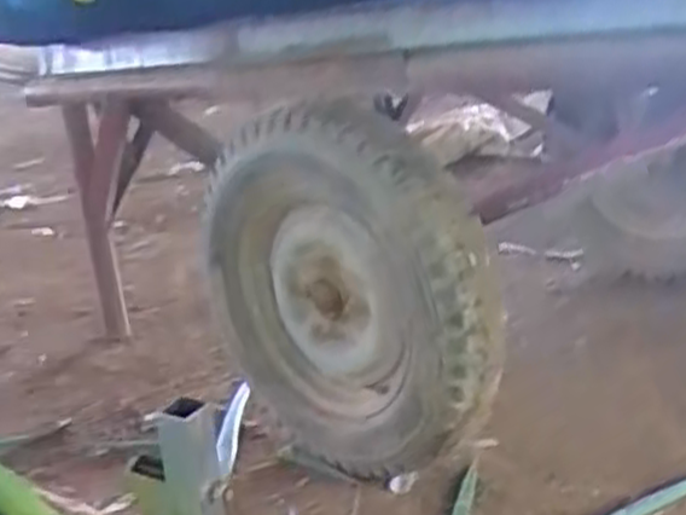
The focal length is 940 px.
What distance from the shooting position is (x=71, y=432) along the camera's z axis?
60.27 inches

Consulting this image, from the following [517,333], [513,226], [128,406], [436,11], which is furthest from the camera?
[513,226]

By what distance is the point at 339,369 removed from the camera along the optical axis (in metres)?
1.342

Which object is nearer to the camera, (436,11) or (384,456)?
(436,11)

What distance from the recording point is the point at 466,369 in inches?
43.52

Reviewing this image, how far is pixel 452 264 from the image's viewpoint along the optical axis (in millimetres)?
1074

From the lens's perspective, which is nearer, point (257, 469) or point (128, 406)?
point (257, 469)

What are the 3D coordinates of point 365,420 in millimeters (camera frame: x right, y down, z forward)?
(31, 224, 1298)

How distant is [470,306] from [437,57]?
0.300 meters

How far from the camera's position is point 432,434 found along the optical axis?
1.149 meters

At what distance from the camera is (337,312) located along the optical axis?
1290 mm

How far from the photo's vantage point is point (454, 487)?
1281mm

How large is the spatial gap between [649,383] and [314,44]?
72.9 centimetres

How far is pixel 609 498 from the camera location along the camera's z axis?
3.946ft

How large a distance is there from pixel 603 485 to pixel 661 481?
7.5 centimetres

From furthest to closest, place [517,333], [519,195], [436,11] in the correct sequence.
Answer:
[517,333]
[519,195]
[436,11]

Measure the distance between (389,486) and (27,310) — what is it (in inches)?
60.76

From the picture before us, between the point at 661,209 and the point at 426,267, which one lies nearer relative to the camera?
the point at 426,267

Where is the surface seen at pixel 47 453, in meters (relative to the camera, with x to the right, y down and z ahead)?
(-0.451, 0.300, 1.447)

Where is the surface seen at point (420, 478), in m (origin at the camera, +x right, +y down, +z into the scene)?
(0.106, 0.299, 1.279)

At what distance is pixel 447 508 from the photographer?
125.8cm

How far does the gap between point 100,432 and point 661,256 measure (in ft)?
3.627

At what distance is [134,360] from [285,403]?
490 mm
